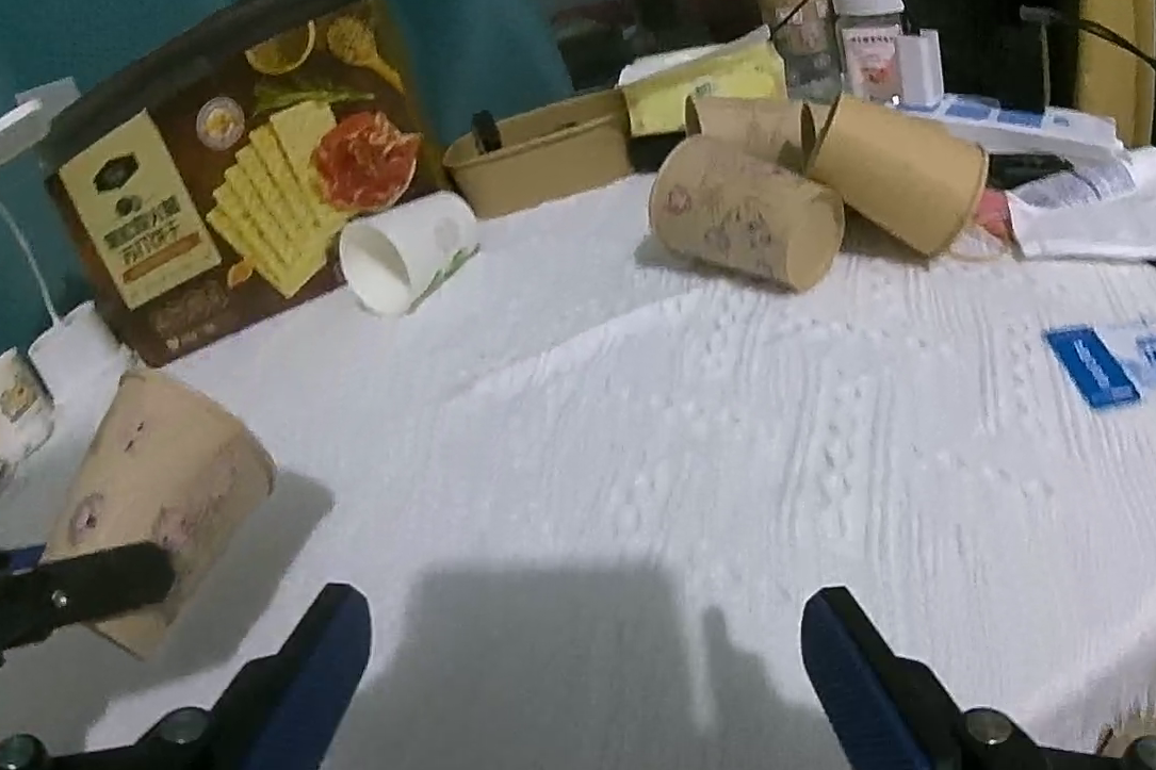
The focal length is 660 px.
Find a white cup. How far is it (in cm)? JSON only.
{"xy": [397, 256], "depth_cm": 43.0}
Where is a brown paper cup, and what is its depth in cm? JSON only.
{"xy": [722, 208], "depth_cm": 30.8}
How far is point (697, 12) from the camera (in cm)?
84.5
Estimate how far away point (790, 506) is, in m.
0.221
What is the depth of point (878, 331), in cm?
27.7
